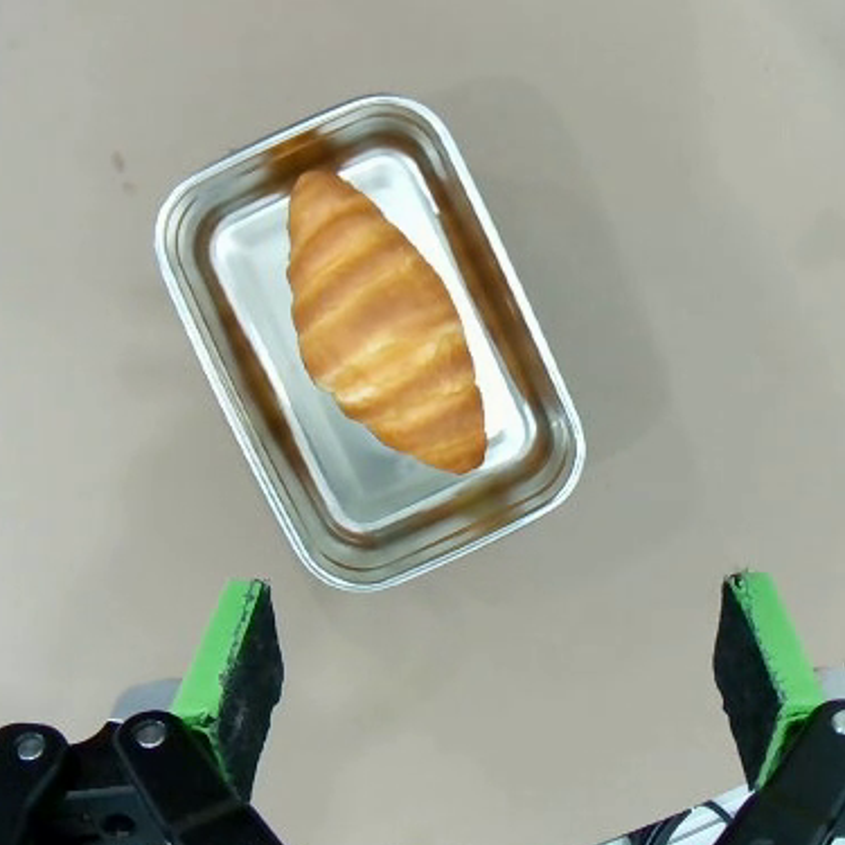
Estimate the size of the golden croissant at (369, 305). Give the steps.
True size ≈ 13.1 cm
Edge pixels: (325, 173), (421, 459)
Size in the image = sqrt((421 - 325)^2 + (459 - 173)^2) = 302 px
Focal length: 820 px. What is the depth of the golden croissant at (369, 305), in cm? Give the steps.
Distance from the camera = focal length * true size / size in the image = 820 * 13.1 / 302 = 35.6 cm
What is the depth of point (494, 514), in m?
0.37
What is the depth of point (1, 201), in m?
0.35
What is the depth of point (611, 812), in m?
0.41
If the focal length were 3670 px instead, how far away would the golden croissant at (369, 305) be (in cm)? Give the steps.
Distance from the camera = focal length * true size / size in the image = 3670 * 13.1 / 302 = 159.2 cm
